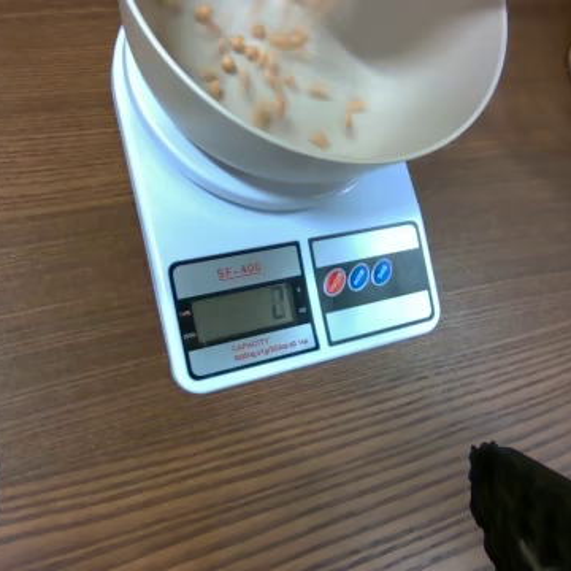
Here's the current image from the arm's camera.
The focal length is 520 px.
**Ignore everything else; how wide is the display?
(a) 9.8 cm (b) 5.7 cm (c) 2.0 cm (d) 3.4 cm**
c

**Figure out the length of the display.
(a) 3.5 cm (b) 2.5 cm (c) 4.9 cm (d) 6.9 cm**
c

